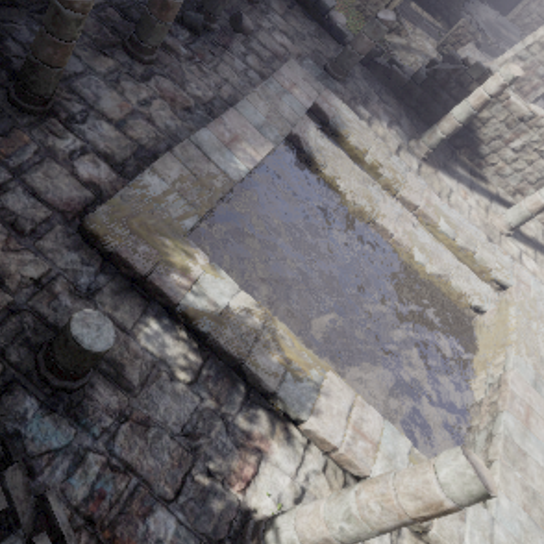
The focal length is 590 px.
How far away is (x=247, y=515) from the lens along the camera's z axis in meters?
7.73

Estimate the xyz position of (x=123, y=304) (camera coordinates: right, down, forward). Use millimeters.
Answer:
(-2215, 477, 8476)

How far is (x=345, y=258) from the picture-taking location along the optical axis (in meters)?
13.3

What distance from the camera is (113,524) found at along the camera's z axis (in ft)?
21.4

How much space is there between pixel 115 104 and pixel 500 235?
12663 mm

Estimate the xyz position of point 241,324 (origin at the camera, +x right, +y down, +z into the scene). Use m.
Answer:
(-0.52, 0.82, 9.21)

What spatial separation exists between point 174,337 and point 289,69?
9.69m

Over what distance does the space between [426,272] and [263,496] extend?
28.8ft

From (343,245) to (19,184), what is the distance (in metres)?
7.41

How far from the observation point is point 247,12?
1721 cm

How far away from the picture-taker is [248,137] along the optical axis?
1234 centimetres

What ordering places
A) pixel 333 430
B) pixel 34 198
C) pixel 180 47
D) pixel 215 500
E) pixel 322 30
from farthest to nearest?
pixel 322 30, pixel 180 47, pixel 333 430, pixel 34 198, pixel 215 500

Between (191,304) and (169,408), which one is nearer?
(169,408)

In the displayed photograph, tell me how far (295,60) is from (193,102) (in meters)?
5.95

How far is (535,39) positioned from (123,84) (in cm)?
2422

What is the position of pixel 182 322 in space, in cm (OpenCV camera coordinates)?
(-139, 77, 880)

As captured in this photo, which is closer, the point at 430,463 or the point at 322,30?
the point at 430,463

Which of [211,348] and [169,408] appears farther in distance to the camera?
[211,348]

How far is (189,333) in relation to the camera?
8.94 metres

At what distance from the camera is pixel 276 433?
29.0 ft

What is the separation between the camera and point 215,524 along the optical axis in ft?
24.1

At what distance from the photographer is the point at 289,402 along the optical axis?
8915 mm

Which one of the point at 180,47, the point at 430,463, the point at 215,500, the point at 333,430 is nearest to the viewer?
the point at 430,463
